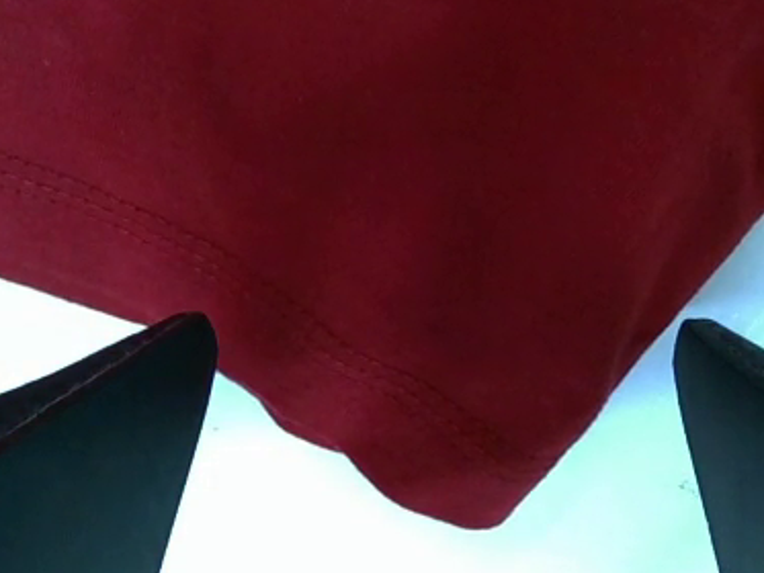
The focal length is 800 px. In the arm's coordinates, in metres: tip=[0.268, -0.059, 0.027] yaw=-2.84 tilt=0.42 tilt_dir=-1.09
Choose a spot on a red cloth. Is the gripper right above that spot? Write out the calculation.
Red cloth: pixel (406, 56)
Where the gripper would land: (444, 328)
Gap right in the picture ≈ -0.006 m
Gap up in the picture ≈ 0.051 m
Picture right, in the arm's axes = (cos(yaw), sin(yaw)) = (cos(-2.84), sin(-2.84)) = (-0.955, -0.297)
Picture up, in the arm's axes = (-sin(yaw), cos(yaw)) = (0.297, -0.955)
Move = gap right × picture right + gap up × picture up = -0.006 × (-0.955, -0.297) + 0.051 × (0.297, -0.955) = (0.021, -0.047) m
Goal = tip + move = (0.268, -0.059) + (0.021, -0.047) = (0.289, -0.106) m
Length of the move = √(0.021² + (-0.047)²) = 0.051 m
Lined up (within 0.02 m)? 0.051 ≥ 0.02, so no
